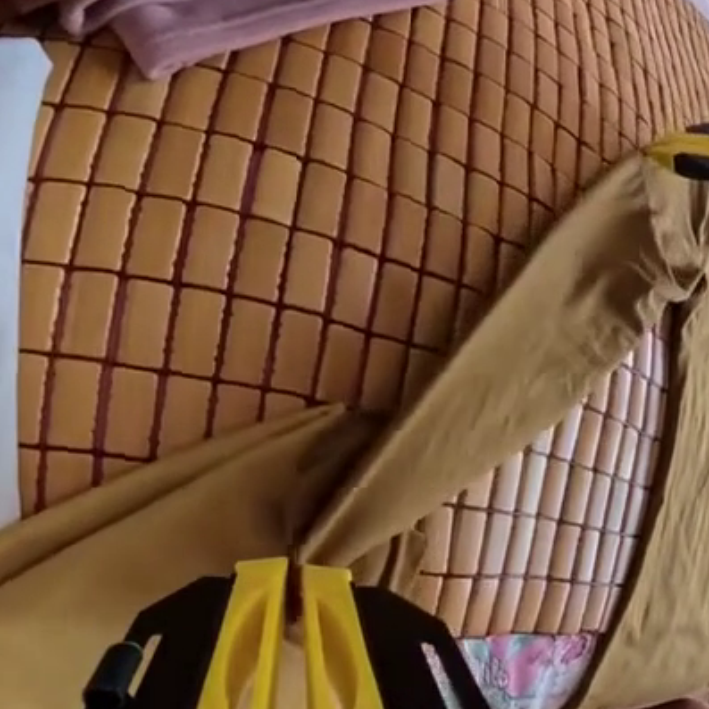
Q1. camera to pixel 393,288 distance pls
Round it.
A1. It's roughly 25cm from the lens.

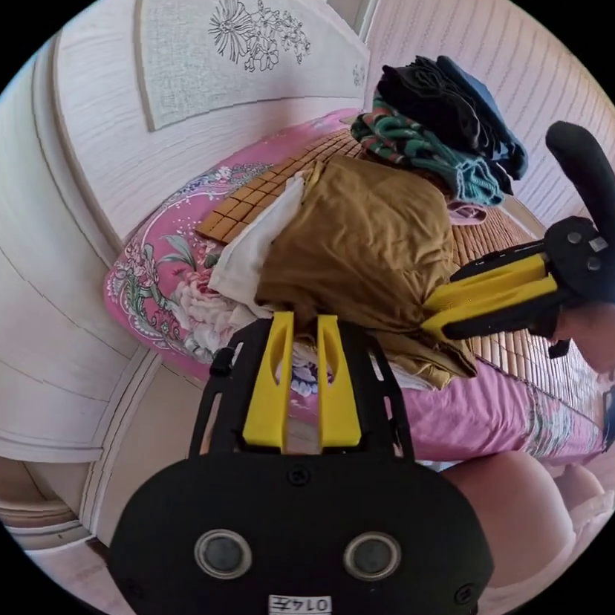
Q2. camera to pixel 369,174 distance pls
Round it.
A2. It's roughly 26cm from the lens.

